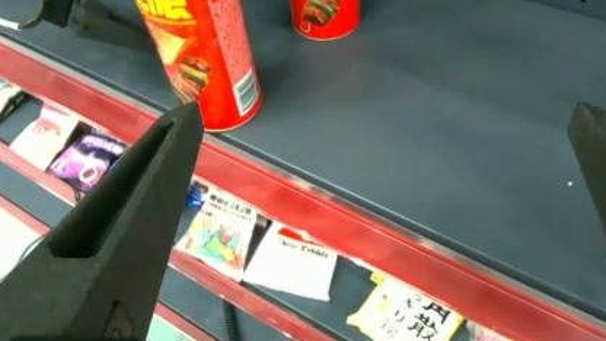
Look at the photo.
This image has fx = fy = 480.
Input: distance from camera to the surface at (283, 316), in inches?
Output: 29.4 in
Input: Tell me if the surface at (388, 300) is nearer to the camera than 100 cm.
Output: yes
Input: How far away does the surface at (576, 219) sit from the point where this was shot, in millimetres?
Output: 313 mm
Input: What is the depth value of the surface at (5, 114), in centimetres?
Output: 100.6 cm
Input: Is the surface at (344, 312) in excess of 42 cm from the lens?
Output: yes
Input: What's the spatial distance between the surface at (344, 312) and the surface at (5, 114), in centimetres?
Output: 78.1 cm
